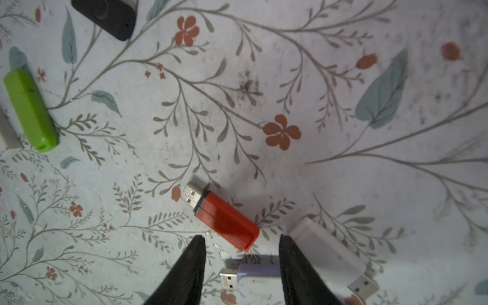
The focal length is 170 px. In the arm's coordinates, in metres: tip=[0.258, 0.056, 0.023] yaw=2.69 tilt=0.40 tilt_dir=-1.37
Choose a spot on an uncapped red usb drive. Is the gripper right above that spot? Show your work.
Uncapped red usb drive: at (224, 219)
Going straight down, the gripper lands at: (245, 238)
Gap right in the picture ≈ -0.014 m
Gap up in the picture ≈ 0.010 m
Picture right, in the arm's axes = (cos(yaw), sin(yaw)) = (cos(2.69), sin(2.69)) = (-0.900, 0.436)
Picture up, in the arm's axes = (-sin(yaw), cos(yaw)) = (-0.436, -0.900)
Move = gap right * picture right + gap up * picture up = -0.014 * (-0.900, 0.436) + 0.010 * (-0.436, -0.900) = (0.008, -0.015) m
Target = tip + move = (0.258, 0.056) + (0.008, -0.015) = (0.266, 0.041) m
Distance to move = sqrt(0.008^2 + (-0.015)^2) = 0.017 m
Lined up (within 0.02 m)? 0.017 < 0.02, so yes
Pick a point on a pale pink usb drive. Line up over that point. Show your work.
Pale pink usb drive: at (330, 250)
Going straight down, the gripper lands at: (245, 238)
Gap right in the picture ≈ 0.045 m
Gap up in the picture ≈ 0.002 m
Picture right, in the arm's axes = (cos(yaw), sin(yaw)) = (cos(2.69), sin(2.69)) = (-0.900, 0.436)
Picture up, in the arm's axes = (-sin(yaw), cos(yaw)) = (-0.436, -0.900)
Move = gap right * picture right + gap up * picture up = 0.045 * (-0.900, 0.436) + 0.002 * (-0.436, -0.900) = (-0.041, 0.018) m
Target = tip + move = (0.258, 0.056) + (-0.041, 0.018) = (0.217, 0.074) m
Distance to move = sqrt((-0.041)^2 + 0.018^2) = 0.045 m
Lined up before the move (within 0.02 m)? 0.045 >= 0.02, so no
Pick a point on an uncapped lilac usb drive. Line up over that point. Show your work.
Uncapped lilac usb drive: at (255, 270)
Going straight down, the gripper lands at: (245, 238)
Gap right in the picture ≈ 0.005 m
Gap up in the picture ≈ -0.021 m
Picture right, in the arm's axes = (cos(yaw), sin(yaw)) = (cos(2.69), sin(2.69)) = (-0.900, 0.436)
Picture up, in the arm's axes = (-sin(yaw), cos(yaw)) = (-0.436, -0.900)
Move = gap right * picture right + gap up * picture up = 0.005 * (-0.900, 0.436) + (-0.021) * (-0.436, -0.900) = (0.005, 0.021) m
Target = tip + move = (0.258, 0.056) + (0.005, 0.021) = (0.263, 0.077) m
Distance to move = sqrt(0.005^2 + 0.021^2) = 0.022 m
Lined up before the move (within 0.02 m)? 0.022 >= 0.02, so no
